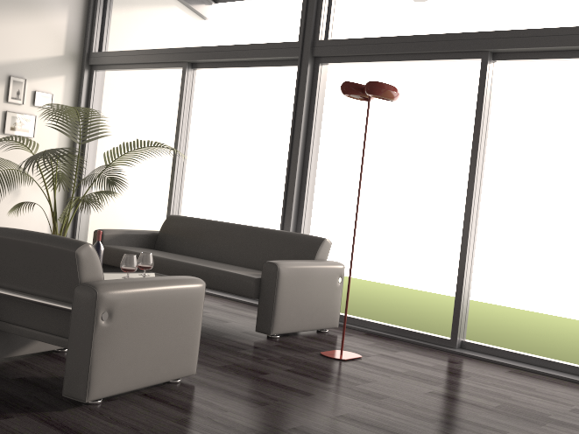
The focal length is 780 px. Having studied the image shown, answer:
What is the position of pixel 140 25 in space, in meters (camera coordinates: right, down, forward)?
(-1.80, -2.32, 9.28)

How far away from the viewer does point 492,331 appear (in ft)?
22.9

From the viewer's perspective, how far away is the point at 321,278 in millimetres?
5754

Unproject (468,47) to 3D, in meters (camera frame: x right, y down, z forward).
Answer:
(1.32, -1.26, 5.75)

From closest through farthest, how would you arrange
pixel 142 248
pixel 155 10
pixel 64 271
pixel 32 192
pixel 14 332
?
pixel 64 271
pixel 14 332
pixel 142 248
pixel 32 192
pixel 155 10

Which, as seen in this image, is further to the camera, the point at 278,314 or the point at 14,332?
the point at 278,314

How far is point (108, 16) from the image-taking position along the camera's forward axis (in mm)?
8721

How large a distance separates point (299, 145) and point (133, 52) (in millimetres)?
2562

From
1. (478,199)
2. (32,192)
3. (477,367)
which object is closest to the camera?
(477,367)

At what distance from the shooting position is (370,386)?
14.4 feet

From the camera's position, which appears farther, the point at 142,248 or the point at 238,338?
the point at 142,248

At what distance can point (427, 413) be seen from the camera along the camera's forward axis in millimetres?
3954

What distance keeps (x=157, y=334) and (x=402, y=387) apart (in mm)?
1531

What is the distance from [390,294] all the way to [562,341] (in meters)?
2.41

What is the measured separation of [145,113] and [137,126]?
204 mm

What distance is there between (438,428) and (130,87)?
21.8 ft

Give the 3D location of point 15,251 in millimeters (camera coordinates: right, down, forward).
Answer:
(-1281, 162, 3597)

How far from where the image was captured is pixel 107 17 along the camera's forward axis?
8714 millimetres

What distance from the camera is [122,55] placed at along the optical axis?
326 inches

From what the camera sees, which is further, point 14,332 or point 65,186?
point 65,186

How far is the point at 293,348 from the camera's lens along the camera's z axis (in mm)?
5189

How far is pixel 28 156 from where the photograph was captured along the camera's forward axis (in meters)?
8.30

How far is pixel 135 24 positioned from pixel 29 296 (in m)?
6.27
